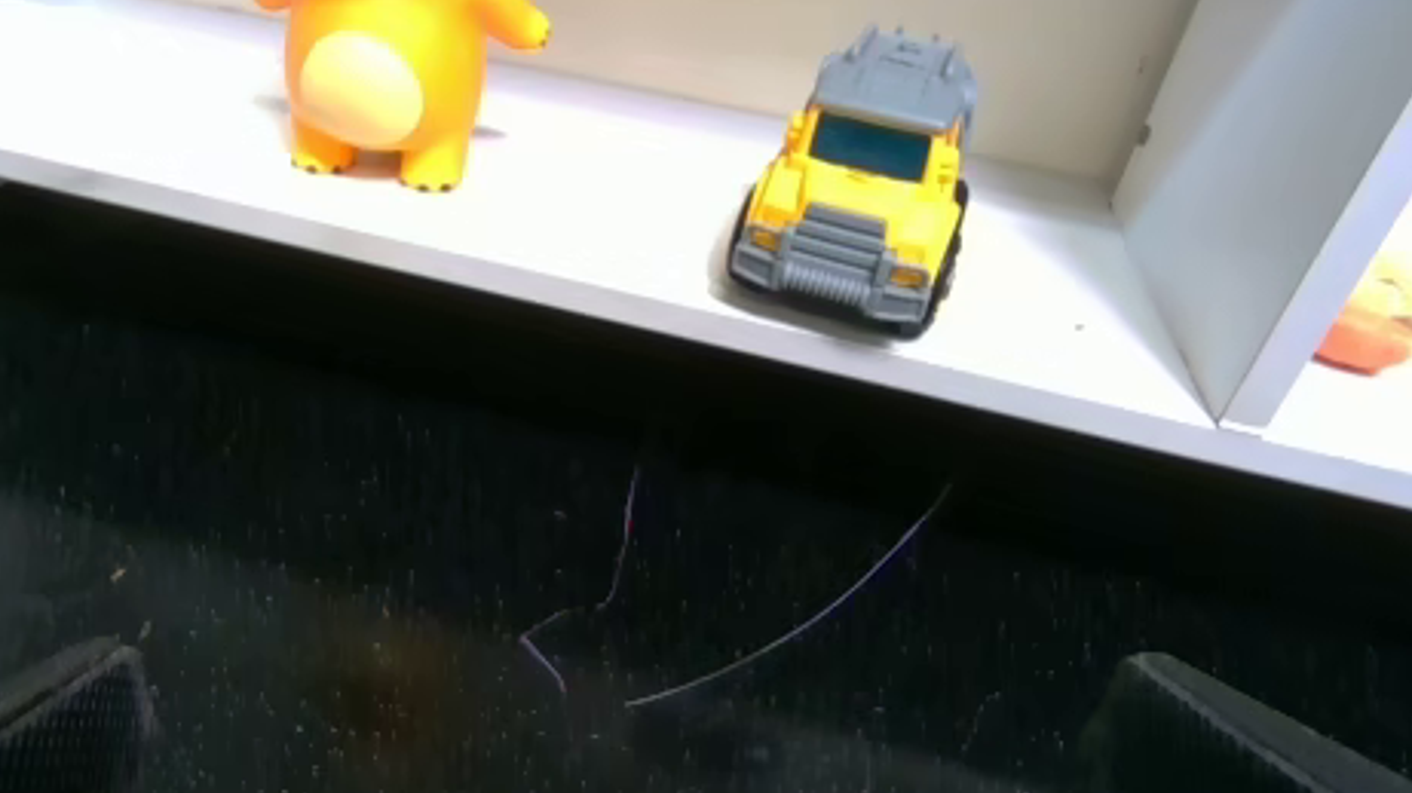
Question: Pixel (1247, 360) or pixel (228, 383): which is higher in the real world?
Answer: pixel (1247, 360)

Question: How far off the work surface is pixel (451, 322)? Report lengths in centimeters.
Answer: 0.0

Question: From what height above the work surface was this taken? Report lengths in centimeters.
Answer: 23.2

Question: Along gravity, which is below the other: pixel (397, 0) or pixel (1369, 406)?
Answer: pixel (1369, 406)

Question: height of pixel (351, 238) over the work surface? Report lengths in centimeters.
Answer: 8.6

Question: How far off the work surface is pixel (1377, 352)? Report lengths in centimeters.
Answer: 9.7

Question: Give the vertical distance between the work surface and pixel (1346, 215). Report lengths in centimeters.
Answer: 15.1

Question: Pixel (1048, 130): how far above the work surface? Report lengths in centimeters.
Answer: 10.4

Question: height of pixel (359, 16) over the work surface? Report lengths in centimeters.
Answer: 14.6

